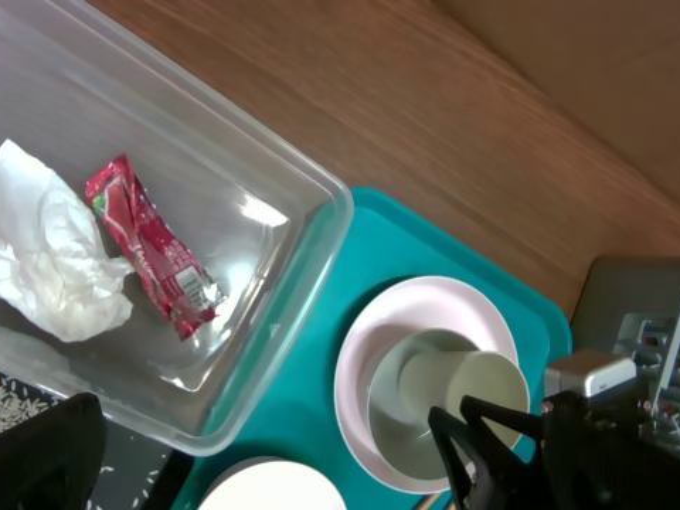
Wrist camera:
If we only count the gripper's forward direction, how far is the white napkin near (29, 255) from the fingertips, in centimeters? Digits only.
18.6
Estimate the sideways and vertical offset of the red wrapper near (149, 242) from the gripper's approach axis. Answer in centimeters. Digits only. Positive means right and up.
(-12.8, -6.4)
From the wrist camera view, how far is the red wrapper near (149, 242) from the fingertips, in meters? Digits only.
0.270
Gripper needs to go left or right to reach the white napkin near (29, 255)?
left
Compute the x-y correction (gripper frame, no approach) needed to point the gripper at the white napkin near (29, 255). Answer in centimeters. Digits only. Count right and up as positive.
(-18.7, -5.4)
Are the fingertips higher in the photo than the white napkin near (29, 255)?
no
